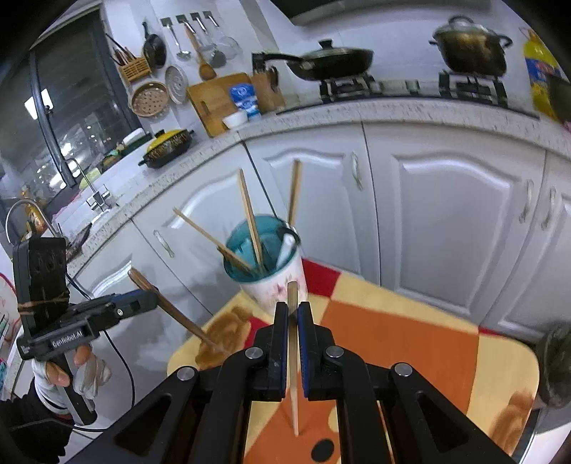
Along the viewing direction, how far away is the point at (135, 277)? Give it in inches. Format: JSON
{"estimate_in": 6.6}
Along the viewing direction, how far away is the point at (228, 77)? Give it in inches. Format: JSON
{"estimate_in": 31.3}
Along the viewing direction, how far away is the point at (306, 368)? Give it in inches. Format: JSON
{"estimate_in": 3.0}
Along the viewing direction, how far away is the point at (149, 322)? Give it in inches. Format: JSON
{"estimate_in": 23.9}
